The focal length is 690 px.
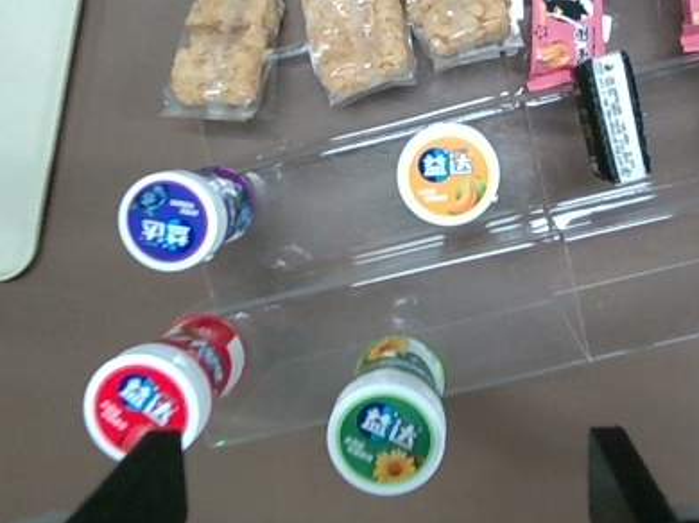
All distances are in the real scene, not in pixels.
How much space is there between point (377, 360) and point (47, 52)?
15.03 inches

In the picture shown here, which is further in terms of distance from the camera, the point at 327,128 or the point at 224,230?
the point at 327,128

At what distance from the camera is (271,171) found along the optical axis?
21.60 inches

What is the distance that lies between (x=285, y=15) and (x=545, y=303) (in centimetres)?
30.1

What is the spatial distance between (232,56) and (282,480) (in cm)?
34.1

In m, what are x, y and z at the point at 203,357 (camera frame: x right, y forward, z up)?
(-0.071, 0.360, -0.047)

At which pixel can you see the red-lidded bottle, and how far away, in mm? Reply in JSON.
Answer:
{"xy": [146, 398], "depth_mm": 338}

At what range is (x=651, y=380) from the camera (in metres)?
0.532

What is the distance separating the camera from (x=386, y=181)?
1.754 feet

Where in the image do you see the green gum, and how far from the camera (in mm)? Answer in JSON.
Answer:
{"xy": [389, 425], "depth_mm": 323}

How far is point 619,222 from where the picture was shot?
51.2 centimetres

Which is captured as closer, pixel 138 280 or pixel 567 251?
pixel 567 251

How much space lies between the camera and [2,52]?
56.5 centimetres

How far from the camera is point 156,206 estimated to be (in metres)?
0.386

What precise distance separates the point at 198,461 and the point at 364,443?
0.315 metres

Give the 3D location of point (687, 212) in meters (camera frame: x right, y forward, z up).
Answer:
(0.260, 0.504, 0.037)

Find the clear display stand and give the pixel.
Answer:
(572, 253)

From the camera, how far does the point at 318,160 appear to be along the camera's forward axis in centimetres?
54.1

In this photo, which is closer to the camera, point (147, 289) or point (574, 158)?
point (574, 158)

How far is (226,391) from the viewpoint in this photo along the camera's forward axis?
1.293ft
